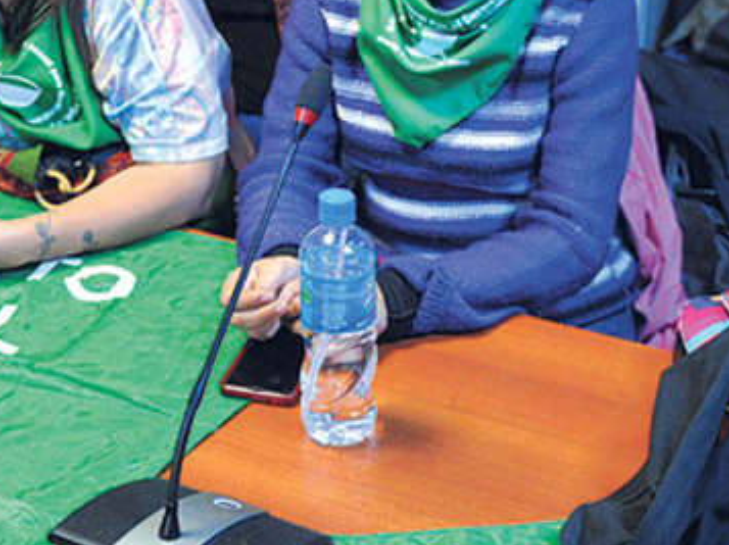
physical length of the plastic water bottle at pixel (337, 325): 0.2 meters
depth reading for the plastic water bottle at pixel (337, 325): 1.6 meters
farther object (the microphone on table stand at pixel (201, 527) | the woman with curly hair at pixel (456, 56)): The woman with curly hair
straight-line distance the microphone on table stand at pixel (201, 527) to the woman with curly hair at pixel (456, 56): 0.6 meters
